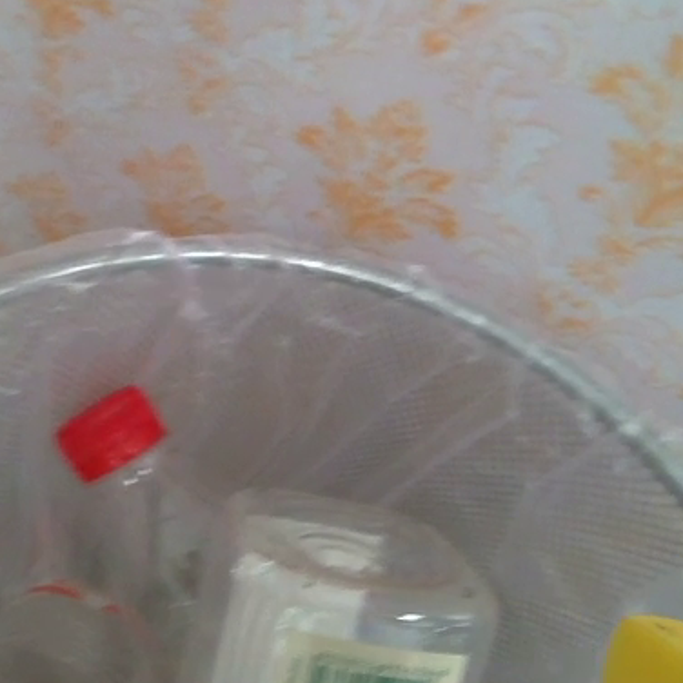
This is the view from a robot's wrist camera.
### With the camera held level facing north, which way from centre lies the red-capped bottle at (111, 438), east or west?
west

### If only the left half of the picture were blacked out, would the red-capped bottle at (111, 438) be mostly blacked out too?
yes

